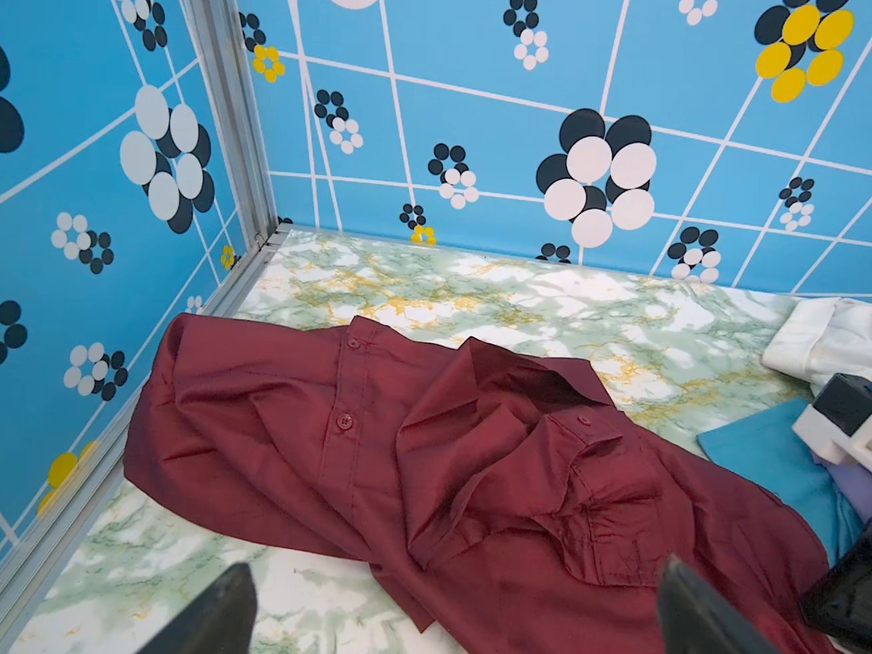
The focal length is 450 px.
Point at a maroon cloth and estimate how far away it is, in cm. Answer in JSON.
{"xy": [463, 466], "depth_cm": 33.3}
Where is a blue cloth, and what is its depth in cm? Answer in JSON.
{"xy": [753, 447], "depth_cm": 43.0}
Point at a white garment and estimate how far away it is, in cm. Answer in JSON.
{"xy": [841, 335], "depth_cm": 49.5}
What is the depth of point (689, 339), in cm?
53.4
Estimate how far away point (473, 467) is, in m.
0.335
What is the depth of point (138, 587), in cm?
31.1
